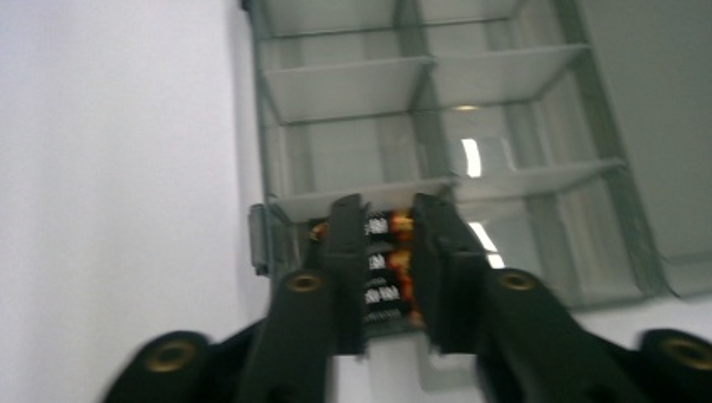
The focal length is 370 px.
Prompt: I'd like the distance from the camera to the point at (162,183). Give it in centimetres. Leave out the unit.
Response: 16.5

Prompt: Distance of the point at (507,306) from the lens? Give it in centimetres. Leave out the unit.
Response: 6.3

Prompt: How far from the camera would you say the point at (24,251) is? Give it in centimetres. Leave out the unit.
Response: 15.6

Prompt: From where this photo was taken, how far away is the point at (101,252)? Give it in centimetres. Leave out the unit.
Response: 15.7

Prompt: How far away does the point at (133,306) sit from the point where this was shot? Give it in centimetres. Leave out the unit.
Response: 15.2

Prompt: Find out if the point at (531,128) is farther than 40cm from the camera
Response: no

Prompt: Find the distance between the point at (247,316) and the camera. Give it in centimetres. Leave out the unit.
Response: 15.3

